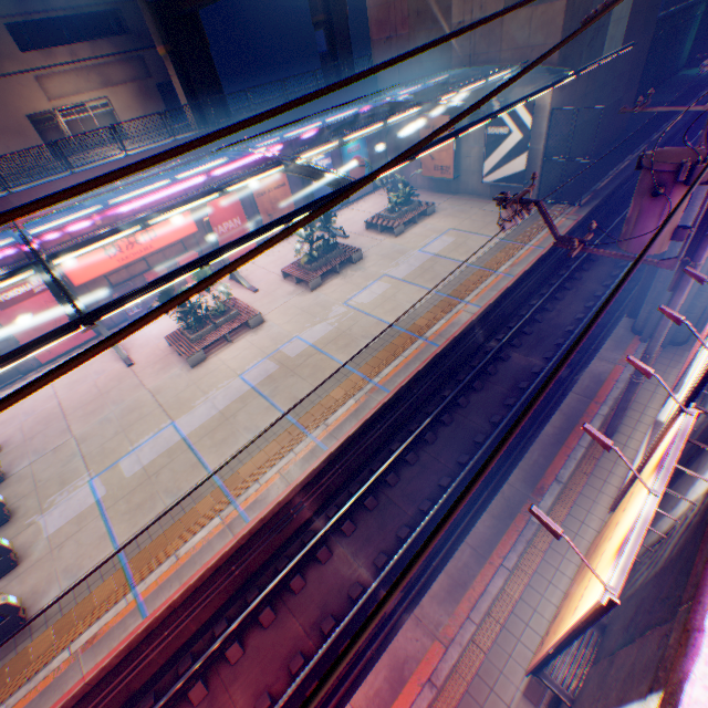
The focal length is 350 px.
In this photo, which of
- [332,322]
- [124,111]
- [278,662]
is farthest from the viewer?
[124,111]

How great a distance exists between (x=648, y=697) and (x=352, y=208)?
27.5m

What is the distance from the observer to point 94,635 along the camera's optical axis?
338 inches

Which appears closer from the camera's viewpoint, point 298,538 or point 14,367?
point 298,538

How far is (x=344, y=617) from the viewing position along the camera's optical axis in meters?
9.00

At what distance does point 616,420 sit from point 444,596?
638 cm

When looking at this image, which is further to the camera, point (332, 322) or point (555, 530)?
point (332, 322)

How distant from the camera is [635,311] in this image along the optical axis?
13.0 metres

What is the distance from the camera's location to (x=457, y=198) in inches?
966

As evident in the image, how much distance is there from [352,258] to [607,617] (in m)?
17.5

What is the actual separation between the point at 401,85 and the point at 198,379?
2082 centimetres

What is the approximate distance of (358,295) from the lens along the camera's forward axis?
1761 centimetres

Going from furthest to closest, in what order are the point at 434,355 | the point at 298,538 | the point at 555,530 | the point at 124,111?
1. the point at 124,111
2. the point at 434,355
3. the point at 298,538
4. the point at 555,530

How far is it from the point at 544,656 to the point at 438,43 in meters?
6.90

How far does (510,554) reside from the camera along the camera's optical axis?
8.30m

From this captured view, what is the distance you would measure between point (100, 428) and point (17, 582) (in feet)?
17.3

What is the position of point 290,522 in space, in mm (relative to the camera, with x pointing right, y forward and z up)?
(-1939, 10789, -5142)

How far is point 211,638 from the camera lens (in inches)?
361

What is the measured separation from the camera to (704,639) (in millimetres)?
2299

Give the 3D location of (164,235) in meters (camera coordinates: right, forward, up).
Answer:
(-10.12, 18.88, 6.34)

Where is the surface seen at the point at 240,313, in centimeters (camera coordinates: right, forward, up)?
(-552, 1723, 197)

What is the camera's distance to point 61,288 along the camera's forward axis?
712 centimetres

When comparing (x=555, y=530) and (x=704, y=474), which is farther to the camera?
(x=704, y=474)
